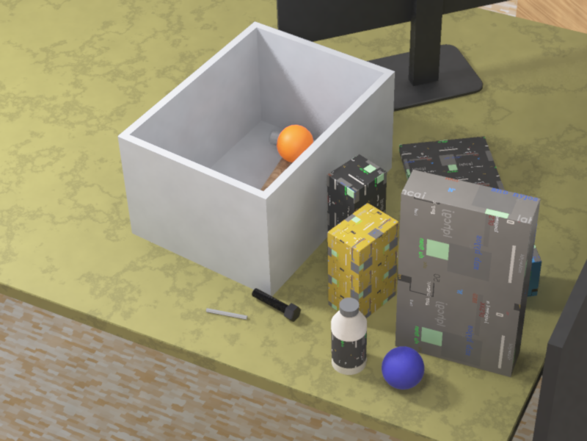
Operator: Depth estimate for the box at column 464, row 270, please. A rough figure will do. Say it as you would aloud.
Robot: one hundred ninety-four centimetres
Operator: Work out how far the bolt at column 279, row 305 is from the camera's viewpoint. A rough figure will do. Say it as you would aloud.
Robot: two hundred sixteen centimetres
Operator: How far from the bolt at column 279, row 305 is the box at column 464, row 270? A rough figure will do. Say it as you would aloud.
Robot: thirty-six centimetres
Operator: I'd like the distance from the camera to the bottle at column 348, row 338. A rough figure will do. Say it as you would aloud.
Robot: two hundred one centimetres
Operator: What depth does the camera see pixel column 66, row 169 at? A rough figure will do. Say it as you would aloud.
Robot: two hundred forty-six centimetres
